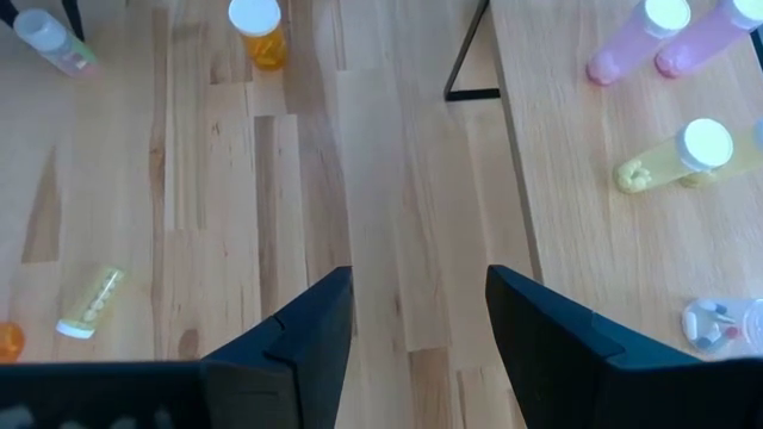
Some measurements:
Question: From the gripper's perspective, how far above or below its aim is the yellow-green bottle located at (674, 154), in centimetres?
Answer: 1.5 up

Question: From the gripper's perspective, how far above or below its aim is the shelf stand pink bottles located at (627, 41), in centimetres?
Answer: 7.3 up

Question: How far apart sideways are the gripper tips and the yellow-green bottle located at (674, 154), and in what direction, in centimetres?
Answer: 14.0 right

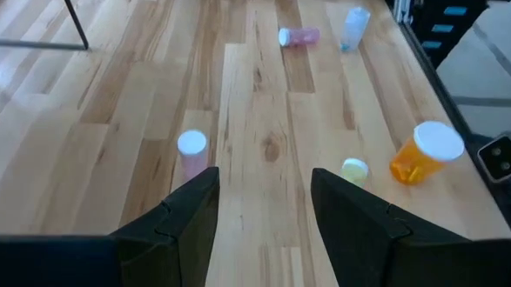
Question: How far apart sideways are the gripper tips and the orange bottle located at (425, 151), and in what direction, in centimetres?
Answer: 16.3 right

